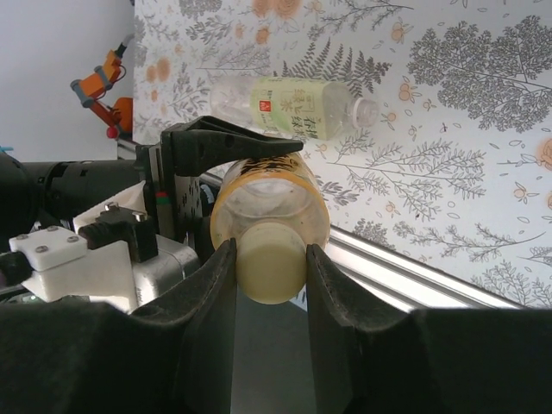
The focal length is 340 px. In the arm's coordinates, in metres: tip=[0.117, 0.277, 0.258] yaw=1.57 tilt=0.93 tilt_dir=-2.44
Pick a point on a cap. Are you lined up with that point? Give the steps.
Cap: at (268, 272)
Going straight down, the gripper lands at: (273, 249)
Error right in the image ~ 0.007 m
Error up in the image ~ -0.005 m
Image right, in the arm's axes = (cos(yaw), sin(yaw)) = (cos(1.57), sin(1.57)) = (0.001, 1.000)
Image up, in the arm's axes = (-sin(yaw), cos(yaw)) = (-1.000, 0.001)
Move = error right * image right + error up * image up = 0.007 * (0.001, 1.000) + (-0.005) * (-1.000, 0.001) = (0.005, 0.007) m
Target = tip + move = (0.117, 0.277) + (0.005, 0.007) = (0.122, 0.284) m
Length of the move = sqrt(0.005**2 + 0.007**2) = 0.009 m
Lined up (within 0.02 m)? 0.009 < 0.02, so yes
